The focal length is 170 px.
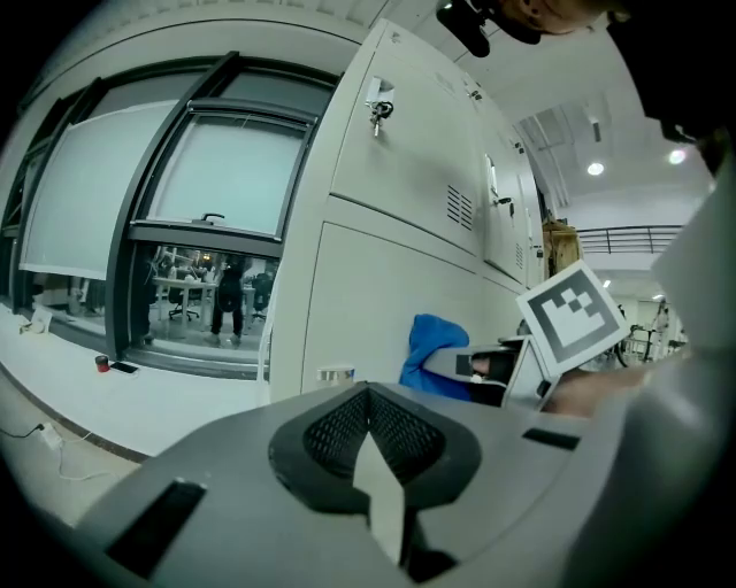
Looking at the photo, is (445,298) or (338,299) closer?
(338,299)

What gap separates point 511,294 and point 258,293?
1.009 m

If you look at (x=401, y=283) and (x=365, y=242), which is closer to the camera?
(x=365, y=242)

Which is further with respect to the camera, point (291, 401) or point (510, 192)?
point (510, 192)

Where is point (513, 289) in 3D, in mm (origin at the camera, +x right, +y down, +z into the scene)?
(371, -14, 364)

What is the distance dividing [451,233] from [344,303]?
19.6cm

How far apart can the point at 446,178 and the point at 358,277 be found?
0.751 feet

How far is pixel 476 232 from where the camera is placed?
0.275m

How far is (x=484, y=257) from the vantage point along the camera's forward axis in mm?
288

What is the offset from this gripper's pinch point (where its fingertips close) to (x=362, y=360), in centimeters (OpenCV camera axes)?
(-1.3, 1.8, 7.5)

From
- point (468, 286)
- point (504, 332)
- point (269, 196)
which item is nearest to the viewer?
point (468, 286)

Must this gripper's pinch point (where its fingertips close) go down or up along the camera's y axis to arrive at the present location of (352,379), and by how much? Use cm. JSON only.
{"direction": "down", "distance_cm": 4.0}

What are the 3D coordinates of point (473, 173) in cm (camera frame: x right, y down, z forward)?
(21.4, -24.5, 27.5)

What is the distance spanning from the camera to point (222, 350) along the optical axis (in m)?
0.729

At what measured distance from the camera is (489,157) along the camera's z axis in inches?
12.15

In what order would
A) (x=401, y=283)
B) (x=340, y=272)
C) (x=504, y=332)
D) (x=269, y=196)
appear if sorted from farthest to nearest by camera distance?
(x=269, y=196) → (x=504, y=332) → (x=401, y=283) → (x=340, y=272)

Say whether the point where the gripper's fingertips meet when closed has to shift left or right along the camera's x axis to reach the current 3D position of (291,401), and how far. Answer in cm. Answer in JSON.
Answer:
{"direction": "left", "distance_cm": 4.9}

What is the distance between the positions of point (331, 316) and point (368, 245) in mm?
84

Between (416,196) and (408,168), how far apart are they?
0.143ft

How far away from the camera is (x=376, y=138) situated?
0.586 feet

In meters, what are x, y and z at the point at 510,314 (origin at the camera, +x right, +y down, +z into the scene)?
(0.357, 0.047, 0.360)

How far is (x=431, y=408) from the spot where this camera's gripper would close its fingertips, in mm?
44

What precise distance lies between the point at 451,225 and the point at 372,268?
0.518 feet

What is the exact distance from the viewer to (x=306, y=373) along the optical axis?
0.157 meters

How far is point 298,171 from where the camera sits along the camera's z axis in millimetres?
786

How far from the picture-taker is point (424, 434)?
60 mm

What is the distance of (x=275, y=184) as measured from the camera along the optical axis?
2.556 ft
